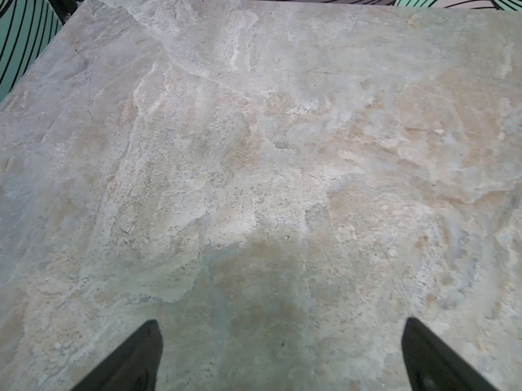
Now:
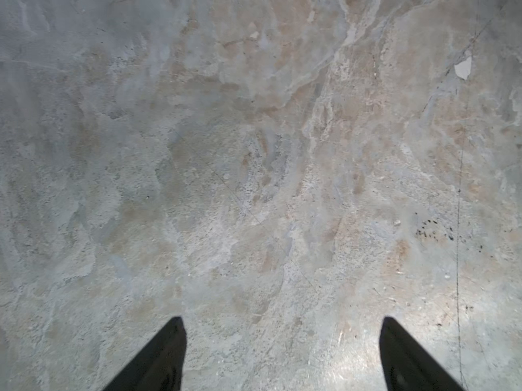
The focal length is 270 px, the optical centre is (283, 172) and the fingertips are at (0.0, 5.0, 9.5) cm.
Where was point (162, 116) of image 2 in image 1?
[328, 163]
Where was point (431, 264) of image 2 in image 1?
out of view
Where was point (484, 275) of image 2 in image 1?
out of view
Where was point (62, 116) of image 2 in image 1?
[229, 128]
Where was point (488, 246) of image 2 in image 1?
out of view
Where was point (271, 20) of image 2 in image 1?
[457, 125]
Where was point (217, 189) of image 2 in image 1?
[378, 263]
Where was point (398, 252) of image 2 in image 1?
out of view
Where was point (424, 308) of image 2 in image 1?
out of view
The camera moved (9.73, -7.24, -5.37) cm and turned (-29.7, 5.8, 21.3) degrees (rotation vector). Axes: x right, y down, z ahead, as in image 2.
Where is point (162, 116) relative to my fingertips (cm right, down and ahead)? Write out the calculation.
Match in image 1: (328, 163)
Lens distortion: small
With the camera's turn undone = (328, 163) rotated by (29.7, -5.8, -21.3) degrees = (269, -4)
Disparity in y = -4 - 116 = -120 px
Pixels from centre = -4 - 172 = -176 px
Depth = (focal length * move down - pixels from centre * move ahead) / disparity = (270 * (-7.24) - (-176) * (-5.37)) / (-120) = (-1954.8 - 945.12) / (-120) = -2899.92 / (-120) = 24.2 cm
Right of the camera ≈ -10.9 cm
Down from the camera ≈ -4.6 cm
Offset = (right, down, depth) - fingertips = (-10.9, -4.6, 24.2) - (0.0, 5.0, 9.5) = (-10.9, -9.6, 14.7) cm
Between the fingers? no
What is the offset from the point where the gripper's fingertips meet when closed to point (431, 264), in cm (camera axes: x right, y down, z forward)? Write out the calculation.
Match in image 1: out of view, so can't triangulate
Depth ≈ 22.3 cm
Right of the camera ≈ 12.2 cm
Down from the camera ≈ 7.2 cm
Offset = (right, down, depth) - fingertips = (12.2, 7.2, 22.3) - (0.0, 5.0, 9.5) = (12.2, 2.2, 12.8) cm
Between the fingers? no
